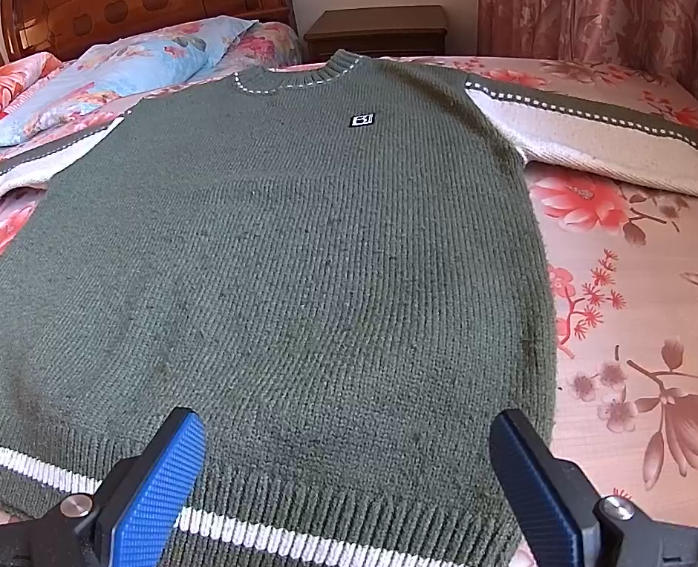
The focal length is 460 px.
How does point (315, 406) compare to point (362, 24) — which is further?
point (362, 24)

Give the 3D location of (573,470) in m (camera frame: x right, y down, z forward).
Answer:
(0.046, 0.038, 0.080)

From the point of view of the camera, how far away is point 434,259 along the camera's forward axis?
0.251 meters

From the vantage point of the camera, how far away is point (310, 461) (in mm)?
179

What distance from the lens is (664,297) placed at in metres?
0.223

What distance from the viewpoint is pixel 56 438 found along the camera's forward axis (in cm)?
19.4

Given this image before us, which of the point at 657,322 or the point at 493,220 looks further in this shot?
the point at 493,220

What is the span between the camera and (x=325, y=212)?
0.960 ft

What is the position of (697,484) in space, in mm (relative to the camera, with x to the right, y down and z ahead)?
(161, 92, 150)

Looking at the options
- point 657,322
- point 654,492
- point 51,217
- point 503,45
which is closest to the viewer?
point 654,492

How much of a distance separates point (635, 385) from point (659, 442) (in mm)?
33

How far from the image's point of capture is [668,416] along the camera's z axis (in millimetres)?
176

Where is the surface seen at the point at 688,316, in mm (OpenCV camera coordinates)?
(198, 19, 212)

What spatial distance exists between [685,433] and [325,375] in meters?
0.181

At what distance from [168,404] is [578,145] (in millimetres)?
344

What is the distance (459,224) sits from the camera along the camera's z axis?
0.885 feet

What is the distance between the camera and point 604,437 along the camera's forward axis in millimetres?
177

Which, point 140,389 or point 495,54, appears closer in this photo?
point 140,389

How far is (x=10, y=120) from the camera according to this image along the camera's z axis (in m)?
0.927

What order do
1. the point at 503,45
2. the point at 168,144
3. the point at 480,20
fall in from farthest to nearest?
the point at 480,20 > the point at 503,45 > the point at 168,144

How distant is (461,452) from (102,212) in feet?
1.071

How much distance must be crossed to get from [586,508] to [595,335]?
0.170 meters

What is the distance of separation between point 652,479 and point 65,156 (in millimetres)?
577
